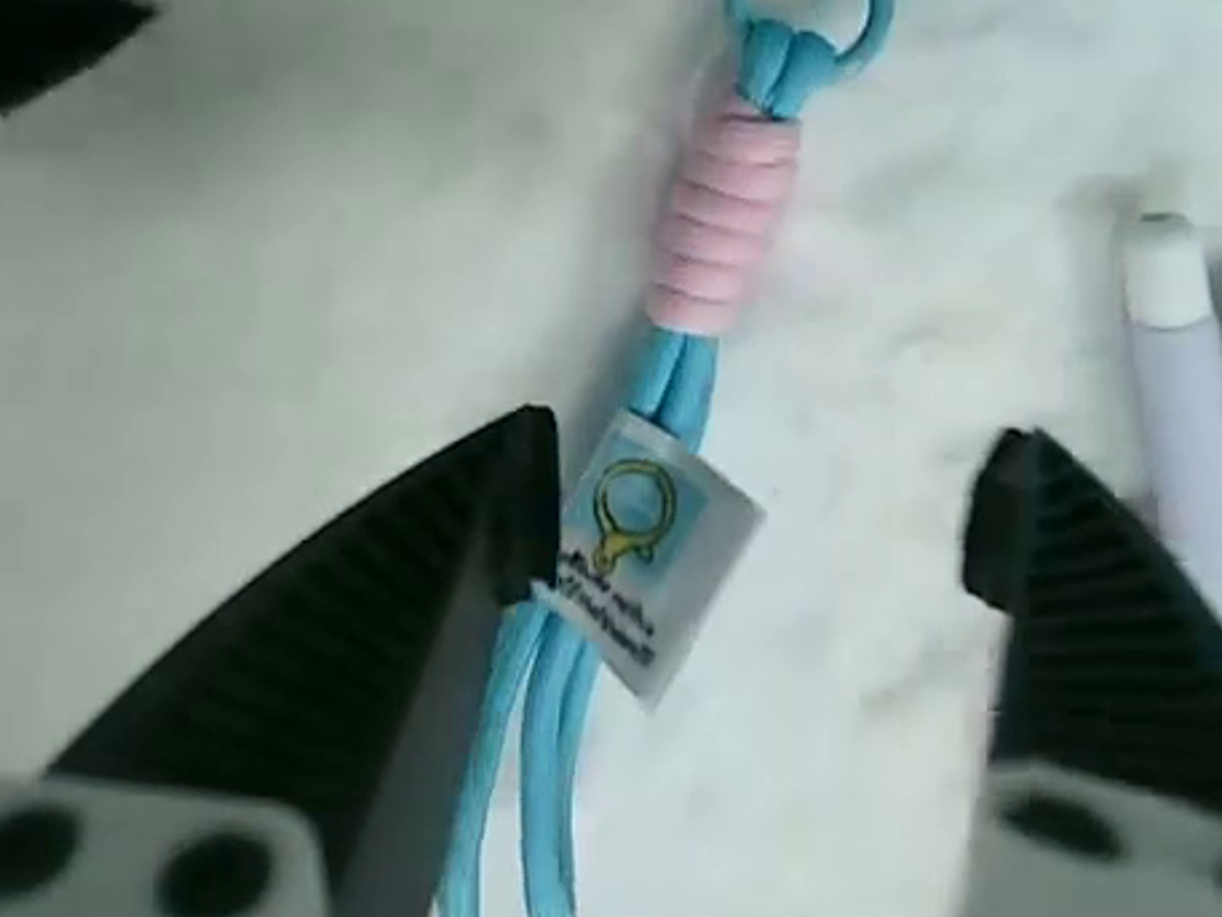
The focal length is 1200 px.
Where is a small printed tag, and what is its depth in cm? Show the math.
Location: (659, 530)
Opposite edges: (590, 638), (697, 458)
Span in pixels = √((697 − 590)² + (638 − 458)²) = 209 px
Real span ≈ 2.7 cm
Depth = focal length × real span / span in pixels = 1200 × 2.7 / 209 = 15.5 cm
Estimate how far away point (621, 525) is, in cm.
15.8
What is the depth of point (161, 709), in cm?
8.8
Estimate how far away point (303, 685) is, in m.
0.093
